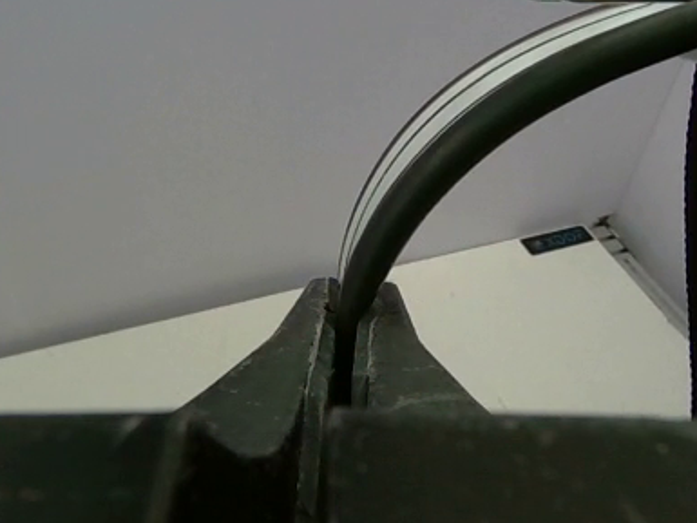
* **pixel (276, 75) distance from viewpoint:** 0.669 m
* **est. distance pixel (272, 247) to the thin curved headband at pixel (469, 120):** 0.729 m
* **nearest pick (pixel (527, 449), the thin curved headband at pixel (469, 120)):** pixel (527, 449)
